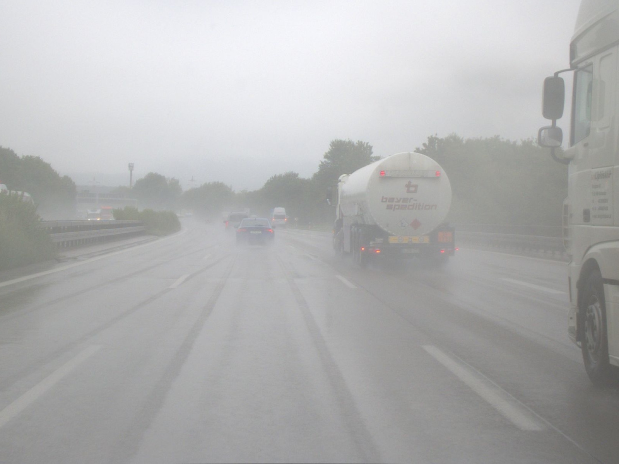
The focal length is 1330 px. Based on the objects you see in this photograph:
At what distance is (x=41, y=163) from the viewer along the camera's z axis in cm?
3606

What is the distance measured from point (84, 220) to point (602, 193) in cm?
2582

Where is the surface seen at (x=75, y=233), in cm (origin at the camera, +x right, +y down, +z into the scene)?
(-640, 4, 3619)

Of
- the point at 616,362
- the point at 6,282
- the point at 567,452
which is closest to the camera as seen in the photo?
the point at 567,452

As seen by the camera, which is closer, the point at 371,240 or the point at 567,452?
the point at 567,452

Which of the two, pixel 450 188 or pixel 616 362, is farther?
pixel 450 188

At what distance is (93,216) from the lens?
36191mm

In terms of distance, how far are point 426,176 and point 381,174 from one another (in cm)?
122

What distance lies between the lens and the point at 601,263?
11.8 m

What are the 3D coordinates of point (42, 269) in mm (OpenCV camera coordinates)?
(-7270, 1022, 35970)

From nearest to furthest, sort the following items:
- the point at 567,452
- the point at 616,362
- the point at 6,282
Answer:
the point at 567,452
the point at 616,362
the point at 6,282

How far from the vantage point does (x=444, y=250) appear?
118 feet

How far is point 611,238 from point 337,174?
24.5m

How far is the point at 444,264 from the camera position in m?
35.9

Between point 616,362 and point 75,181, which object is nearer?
point 616,362

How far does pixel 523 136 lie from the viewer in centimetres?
3578

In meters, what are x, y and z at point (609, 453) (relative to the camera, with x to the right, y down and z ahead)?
(1.92, 1.41, 8.54)

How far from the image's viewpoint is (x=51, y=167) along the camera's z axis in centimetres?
3608

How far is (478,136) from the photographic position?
35802mm

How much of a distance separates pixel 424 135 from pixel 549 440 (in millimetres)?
27070

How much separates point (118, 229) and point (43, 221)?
4.82 metres

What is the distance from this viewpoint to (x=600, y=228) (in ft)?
39.1

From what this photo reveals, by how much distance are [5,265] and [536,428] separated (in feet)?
79.0
